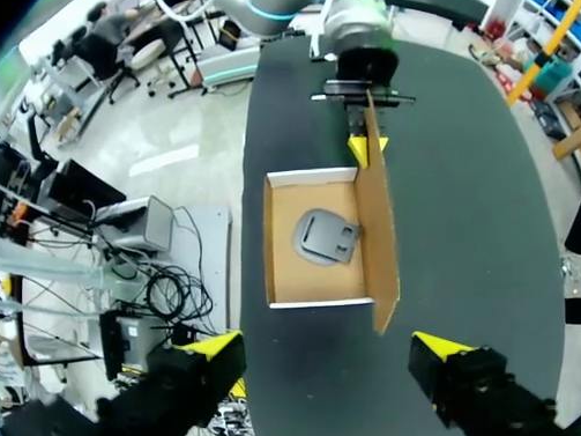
Estimate, in the real 3D scene, the distance from point (333, 349) to the box at (284, 289).
(1) 6 centimeters (2) 3 centimeters (3) 12 centimeters (4) 2 centimeters
Answer: 3
For this image, determine the depth of the box at (284, 289).
(1) 35 centimeters (2) 51 centimeters
Answer: 1
Point (140, 285) or point (261, 194), farther from camera?
(1) point (140, 285) (2) point (261, 194)
Answer: 1
Is the distance from the camera to point (161, 211) smaller than the distance from the camera to point (333, 349)?
(1) No (2) Yes
Answer: 1
How far away does point (157, 88) sit from the point where this was shot?
(1) 110 centimeters (2) 41 centimeters (3) 67 centimeters (4) 179 centimeters
Answer: 4
From where this photo was taken, how far away is point (500, 231)?
(1) 16 centimeters (2) 33 centimeters
Answer: 2
dist point (500, 231) to point (284, 319)?
(1) 82 centimeters (2) 43 centimeters (3) 155 centimeters (4) 23 centimeters
Answer: 2
Determine whether point (284, 319) is located at a distance greater than 58 centimeters from the camera.
(1) No (2) Yes
Answer: 1
